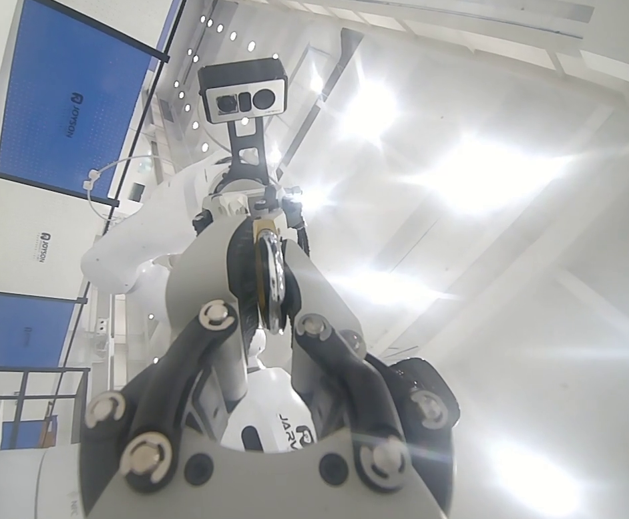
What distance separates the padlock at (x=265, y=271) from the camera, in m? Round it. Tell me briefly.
Looks like 0.1 m.
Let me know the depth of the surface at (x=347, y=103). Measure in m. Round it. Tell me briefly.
Roughly 5.5 m from the viewpoint.
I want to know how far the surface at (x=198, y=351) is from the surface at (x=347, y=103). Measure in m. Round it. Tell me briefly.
Just about 6.0 m.
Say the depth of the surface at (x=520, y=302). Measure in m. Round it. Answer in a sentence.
The camera is 4.2 m from the surface at (x=520, y=302).
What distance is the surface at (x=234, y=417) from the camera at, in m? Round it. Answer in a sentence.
It's roughly 0.5 m from the lens.
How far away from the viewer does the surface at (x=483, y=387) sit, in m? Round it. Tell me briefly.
4.3 m from the camera.
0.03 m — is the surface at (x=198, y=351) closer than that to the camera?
No.
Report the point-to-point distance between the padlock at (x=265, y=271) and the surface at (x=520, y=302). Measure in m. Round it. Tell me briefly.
Approximately 4.8 m.
